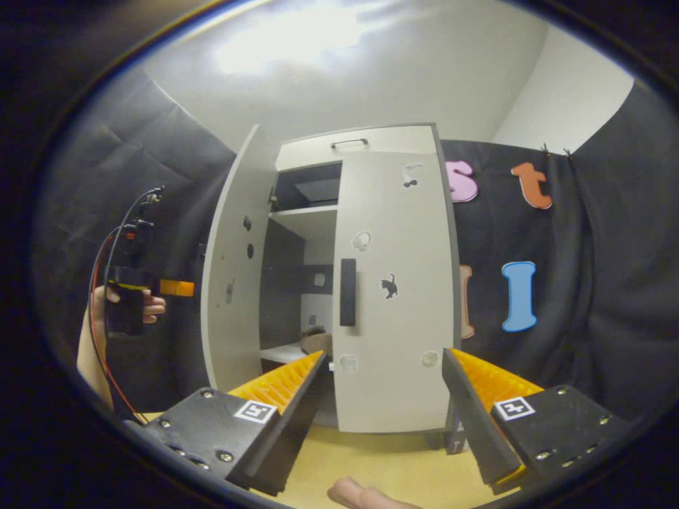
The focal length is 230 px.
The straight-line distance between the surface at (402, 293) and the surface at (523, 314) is 611 mm.
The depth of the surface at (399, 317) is 442 mm.
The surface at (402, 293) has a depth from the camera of 457 mm.
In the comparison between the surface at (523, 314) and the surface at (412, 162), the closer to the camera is the surface at (412, 162).
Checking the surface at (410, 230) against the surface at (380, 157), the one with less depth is the surface at (410, 230).
